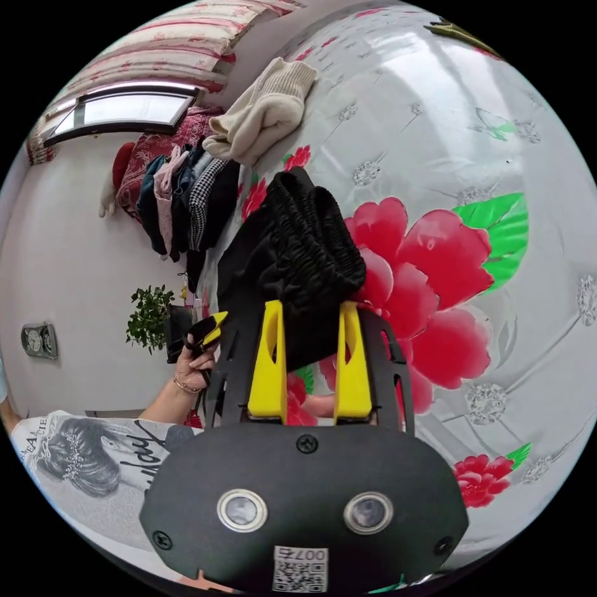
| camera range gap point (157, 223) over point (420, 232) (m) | 0.273 |
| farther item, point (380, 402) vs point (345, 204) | point (345, 204) |
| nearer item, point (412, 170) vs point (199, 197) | point (412, 170) |
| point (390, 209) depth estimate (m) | 0.129 |
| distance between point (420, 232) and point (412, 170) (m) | 0.059 |
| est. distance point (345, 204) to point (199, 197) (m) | 0.419 |
